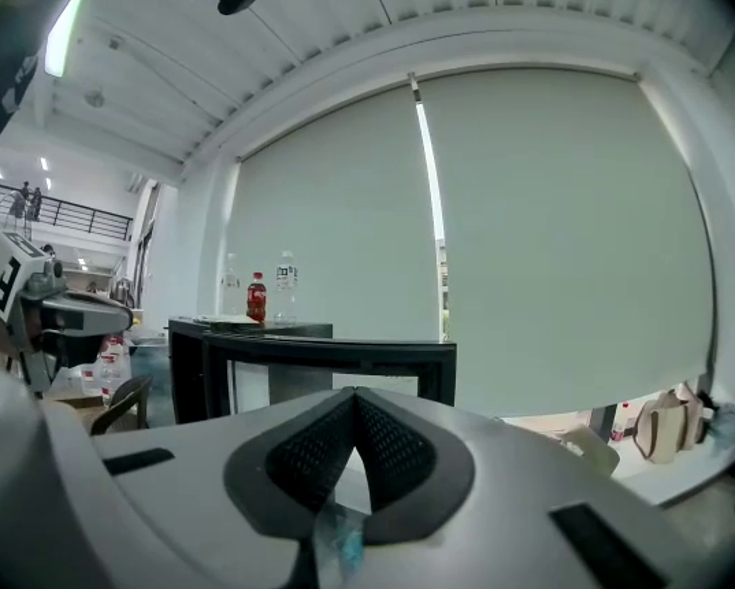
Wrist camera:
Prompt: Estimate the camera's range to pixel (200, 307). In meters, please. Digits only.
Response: 1.405

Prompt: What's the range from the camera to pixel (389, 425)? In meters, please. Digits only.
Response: 0.081

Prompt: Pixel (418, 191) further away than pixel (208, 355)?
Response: Yes.

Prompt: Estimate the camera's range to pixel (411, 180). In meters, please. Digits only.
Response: 0.978

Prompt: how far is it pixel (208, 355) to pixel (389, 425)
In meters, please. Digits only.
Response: 0.316

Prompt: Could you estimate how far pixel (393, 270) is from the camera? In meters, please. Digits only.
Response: 0.993

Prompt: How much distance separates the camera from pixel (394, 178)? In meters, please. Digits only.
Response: 1.015

